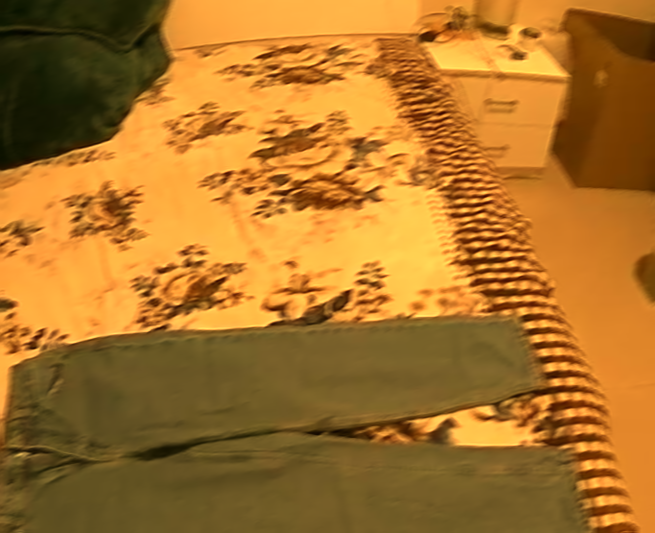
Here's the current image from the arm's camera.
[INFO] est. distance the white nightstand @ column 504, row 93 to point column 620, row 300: 0.77 metres
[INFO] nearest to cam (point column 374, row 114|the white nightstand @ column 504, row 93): point column 374, row 114
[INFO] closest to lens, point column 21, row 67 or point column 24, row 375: point column 24, row 375
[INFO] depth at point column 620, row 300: 1.74 metres
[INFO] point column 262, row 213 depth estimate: 1.20 metres
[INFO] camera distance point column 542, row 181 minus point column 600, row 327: 0.50 metres
